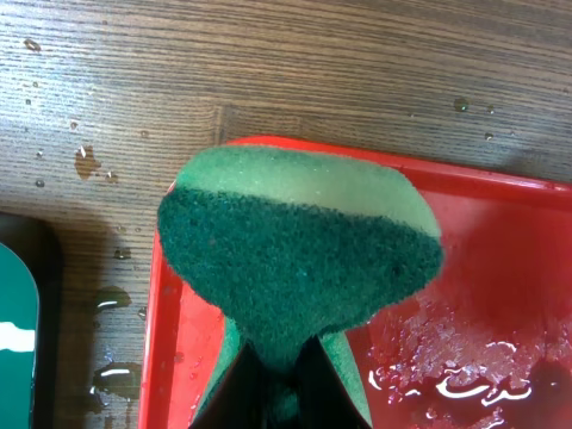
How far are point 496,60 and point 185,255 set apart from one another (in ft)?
0.600

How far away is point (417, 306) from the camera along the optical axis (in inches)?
8.27

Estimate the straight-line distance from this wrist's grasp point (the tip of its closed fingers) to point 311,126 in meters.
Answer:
0.114

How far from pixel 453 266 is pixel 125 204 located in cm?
16.9

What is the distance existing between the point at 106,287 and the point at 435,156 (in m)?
0.174

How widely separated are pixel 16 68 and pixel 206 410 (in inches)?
6.56

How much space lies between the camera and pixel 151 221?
0.596ft

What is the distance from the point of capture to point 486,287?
0.213 metres

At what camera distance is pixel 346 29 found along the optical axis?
6.77 inches

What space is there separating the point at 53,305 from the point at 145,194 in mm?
63

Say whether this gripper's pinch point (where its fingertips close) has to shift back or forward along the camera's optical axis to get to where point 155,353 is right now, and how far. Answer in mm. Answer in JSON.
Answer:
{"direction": "forward", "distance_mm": 89}

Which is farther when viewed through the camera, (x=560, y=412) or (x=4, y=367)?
(x=560, y=412)

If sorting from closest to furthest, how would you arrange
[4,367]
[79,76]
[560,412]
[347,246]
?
1. [347,246]
2. [79,76]
3. [4,367]
4. [560,412]

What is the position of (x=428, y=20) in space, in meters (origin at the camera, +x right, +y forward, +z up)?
(0.065, 0.176, 0.088)

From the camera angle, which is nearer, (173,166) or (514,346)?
(173,166)

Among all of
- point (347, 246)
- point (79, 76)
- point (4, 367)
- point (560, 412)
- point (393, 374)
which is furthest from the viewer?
point (560, 412)

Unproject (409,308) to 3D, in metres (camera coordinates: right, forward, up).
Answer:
(0.067, 0.210, -0.051)

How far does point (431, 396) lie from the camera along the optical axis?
228 mm

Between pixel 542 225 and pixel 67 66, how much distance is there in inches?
9.65

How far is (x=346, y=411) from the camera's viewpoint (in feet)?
0.195

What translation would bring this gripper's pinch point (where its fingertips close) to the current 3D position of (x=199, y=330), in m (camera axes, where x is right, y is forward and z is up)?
(-0.043, 0.101, -0.025)

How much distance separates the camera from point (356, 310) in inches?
2.92

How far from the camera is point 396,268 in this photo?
72 mm

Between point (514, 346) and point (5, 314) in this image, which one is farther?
point (514, 346)

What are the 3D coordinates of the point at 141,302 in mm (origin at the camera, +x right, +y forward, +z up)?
(-72, 191, -43)

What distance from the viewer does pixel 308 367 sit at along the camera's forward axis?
7.4cm

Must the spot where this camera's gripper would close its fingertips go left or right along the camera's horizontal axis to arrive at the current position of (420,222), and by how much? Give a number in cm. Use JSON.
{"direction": "right", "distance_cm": 2.7}
